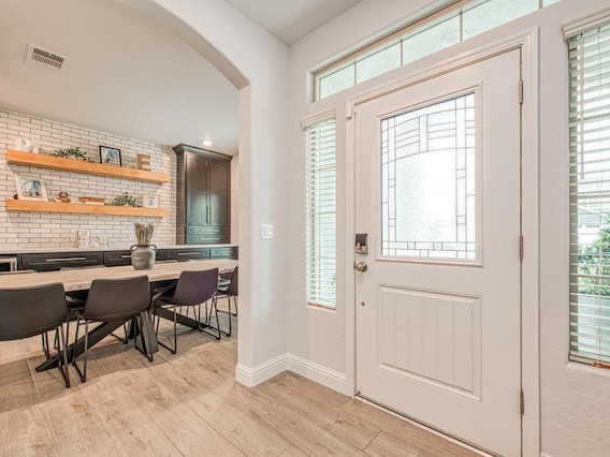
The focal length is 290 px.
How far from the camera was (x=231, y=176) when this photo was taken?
639 centimetres

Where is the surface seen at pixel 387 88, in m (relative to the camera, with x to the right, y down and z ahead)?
(0.52, -0.88, 1.84)

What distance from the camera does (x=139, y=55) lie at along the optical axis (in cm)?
278

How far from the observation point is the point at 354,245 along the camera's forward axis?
1.99m

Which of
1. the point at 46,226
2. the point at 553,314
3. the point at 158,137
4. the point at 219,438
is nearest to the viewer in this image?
the point at 553,314

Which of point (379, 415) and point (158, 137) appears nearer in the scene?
point (379, 415)

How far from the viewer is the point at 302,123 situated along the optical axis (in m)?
2.34

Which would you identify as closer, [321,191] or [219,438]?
[219,438]

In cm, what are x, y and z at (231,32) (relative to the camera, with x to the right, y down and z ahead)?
(-50, -135, 207)

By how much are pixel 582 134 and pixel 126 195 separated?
18.5ft

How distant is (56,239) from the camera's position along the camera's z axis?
14.6ft

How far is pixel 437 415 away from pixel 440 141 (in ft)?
5.07

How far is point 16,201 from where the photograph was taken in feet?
13.1

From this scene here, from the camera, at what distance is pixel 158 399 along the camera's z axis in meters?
2.02

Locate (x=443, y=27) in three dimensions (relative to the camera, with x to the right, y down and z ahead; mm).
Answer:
(802, -1164, 1667)

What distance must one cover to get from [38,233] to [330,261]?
4.44m

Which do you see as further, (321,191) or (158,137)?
(158,137)

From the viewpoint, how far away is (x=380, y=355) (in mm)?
1865

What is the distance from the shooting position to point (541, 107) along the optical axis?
129 cm

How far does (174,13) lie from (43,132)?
12.8 feet

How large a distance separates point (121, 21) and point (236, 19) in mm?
965

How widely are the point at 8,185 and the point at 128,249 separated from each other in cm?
161

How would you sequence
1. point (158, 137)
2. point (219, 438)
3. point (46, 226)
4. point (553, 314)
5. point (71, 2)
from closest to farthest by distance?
point (553, 314)
point (219, 438)
point (71, 2)
point (46, 226)
point (158, 137)
